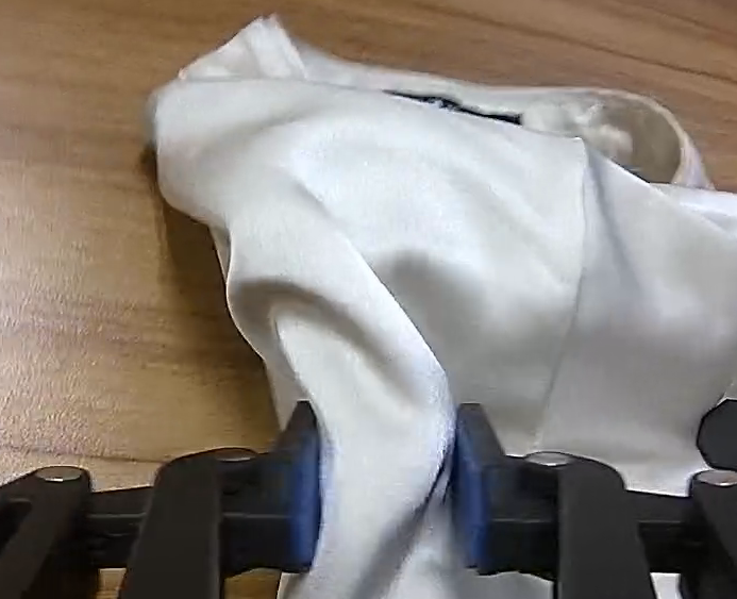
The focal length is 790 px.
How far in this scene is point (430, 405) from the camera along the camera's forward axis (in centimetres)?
14.2

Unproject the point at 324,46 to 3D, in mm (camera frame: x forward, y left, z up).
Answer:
(267, 16, 87)

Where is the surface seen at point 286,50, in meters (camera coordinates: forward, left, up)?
(0.238, 0.026, 0.076)

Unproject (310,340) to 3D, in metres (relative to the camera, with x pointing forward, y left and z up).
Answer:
(0.149, 0.011, -0.008)

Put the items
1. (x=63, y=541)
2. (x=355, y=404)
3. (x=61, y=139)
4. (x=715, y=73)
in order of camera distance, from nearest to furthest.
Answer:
1. (x=63, y=541)
2. (x=355, y=404)
3. (x=61, y=139)
4. (x=715, y=73)

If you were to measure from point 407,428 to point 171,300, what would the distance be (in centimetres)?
9.1

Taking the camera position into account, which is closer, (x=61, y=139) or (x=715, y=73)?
(x=61, y=139)

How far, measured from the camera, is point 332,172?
6.74 inches

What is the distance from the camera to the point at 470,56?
0.293m

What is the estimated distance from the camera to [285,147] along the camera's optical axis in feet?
0.567

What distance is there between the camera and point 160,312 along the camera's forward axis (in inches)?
8.04

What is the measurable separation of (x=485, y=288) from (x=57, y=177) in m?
0.121

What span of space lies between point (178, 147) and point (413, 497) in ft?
0.348

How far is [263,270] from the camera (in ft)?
0.504

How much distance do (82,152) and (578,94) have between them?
175mm

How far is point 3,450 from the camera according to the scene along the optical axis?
0.570ft

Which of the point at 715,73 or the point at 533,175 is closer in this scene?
the point at 533,175

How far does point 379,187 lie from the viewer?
0.566 ft

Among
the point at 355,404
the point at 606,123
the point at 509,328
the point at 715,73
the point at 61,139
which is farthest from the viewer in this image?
the point at 715,73

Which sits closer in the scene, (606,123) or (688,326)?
(688,326)

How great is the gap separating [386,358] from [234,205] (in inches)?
1.91

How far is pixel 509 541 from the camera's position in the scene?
10.0 cm
